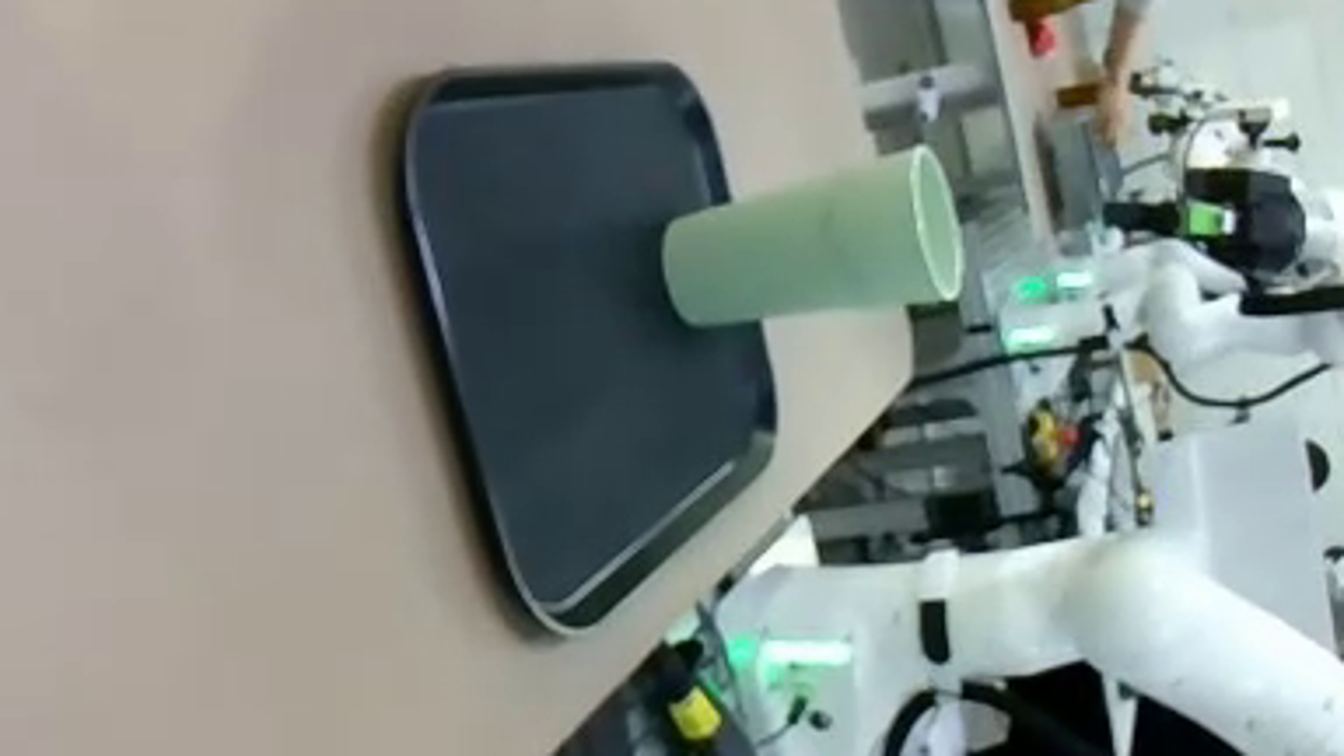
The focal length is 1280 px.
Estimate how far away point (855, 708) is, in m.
1.101
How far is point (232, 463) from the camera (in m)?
0.405
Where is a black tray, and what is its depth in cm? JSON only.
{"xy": [610, 418], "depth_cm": 65.6}
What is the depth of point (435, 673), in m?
0.488
